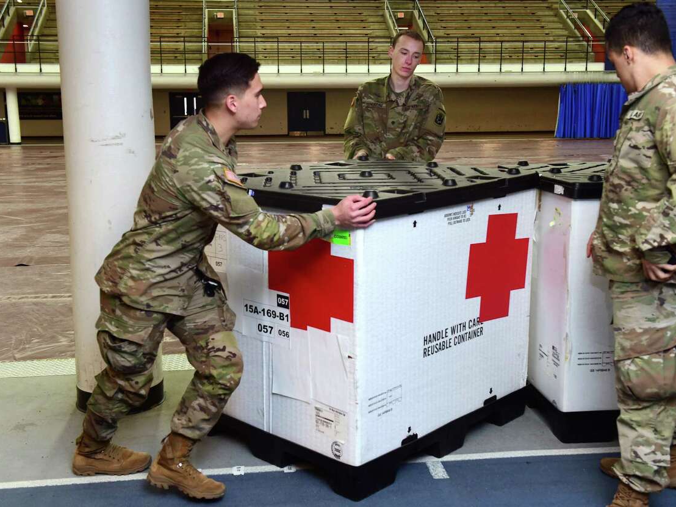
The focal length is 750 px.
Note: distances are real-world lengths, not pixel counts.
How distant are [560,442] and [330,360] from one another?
1.18 m

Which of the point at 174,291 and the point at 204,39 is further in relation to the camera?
the point at 204,39

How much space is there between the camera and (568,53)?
25786 mm

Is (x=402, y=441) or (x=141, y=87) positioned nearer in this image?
(x=402, y=441)

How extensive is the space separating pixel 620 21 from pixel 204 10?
86.1 ft

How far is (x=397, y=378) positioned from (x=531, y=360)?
0.99 metres

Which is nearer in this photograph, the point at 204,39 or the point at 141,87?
the point at 141,87

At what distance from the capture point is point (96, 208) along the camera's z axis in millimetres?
3328

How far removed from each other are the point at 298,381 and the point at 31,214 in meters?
7.77

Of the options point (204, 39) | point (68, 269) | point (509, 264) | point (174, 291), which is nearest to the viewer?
point (174, 291)

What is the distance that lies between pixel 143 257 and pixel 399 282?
90cm

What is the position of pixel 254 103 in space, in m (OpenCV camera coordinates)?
(-0.29, -0.52, 2.57)

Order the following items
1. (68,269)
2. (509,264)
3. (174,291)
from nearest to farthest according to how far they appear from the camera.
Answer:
(174,291), (509,264), (68,269)

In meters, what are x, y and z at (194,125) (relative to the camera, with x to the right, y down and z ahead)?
(-0.49, -0.43, 2.56)

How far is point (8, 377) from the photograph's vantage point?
3978mm

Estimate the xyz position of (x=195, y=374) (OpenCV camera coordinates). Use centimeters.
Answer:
(-53, 45, 277)

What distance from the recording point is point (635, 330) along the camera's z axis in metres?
2.47

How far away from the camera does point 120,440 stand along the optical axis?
10.6ft

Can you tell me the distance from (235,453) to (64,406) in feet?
3.37

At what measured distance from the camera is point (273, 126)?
26.1 m

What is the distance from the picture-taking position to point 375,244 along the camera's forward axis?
2.57m

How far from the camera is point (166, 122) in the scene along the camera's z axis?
1004 inches

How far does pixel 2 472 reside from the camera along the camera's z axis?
9.73 ft
